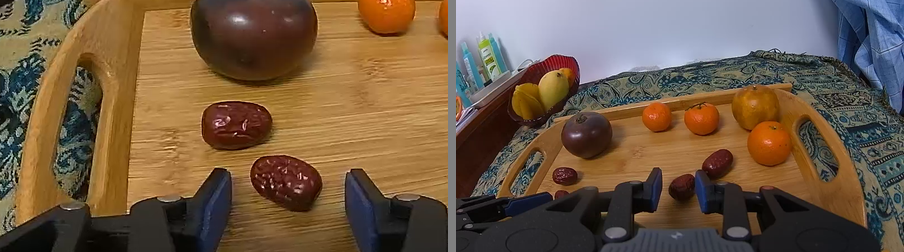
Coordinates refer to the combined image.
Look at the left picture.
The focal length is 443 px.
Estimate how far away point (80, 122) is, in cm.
20.4
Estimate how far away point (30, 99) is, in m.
0.211
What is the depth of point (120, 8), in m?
0.256
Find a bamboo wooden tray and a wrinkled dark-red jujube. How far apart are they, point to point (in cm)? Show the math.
Bamboo wooden tray: at (115, 29), depth ≈ 23.7 cm
Wrinkled dark-red jujube: at (286, 181), depth ≈ 16.5 cm
Difference in the image plane ≈ 11.8 cm
Depth difference = 23.7 - 16.5 = 7.2 cm
Straight-line distance = √(difference in the image plane² + depth difference²) = √(11.8² + 7.2²) = 13.8 cm
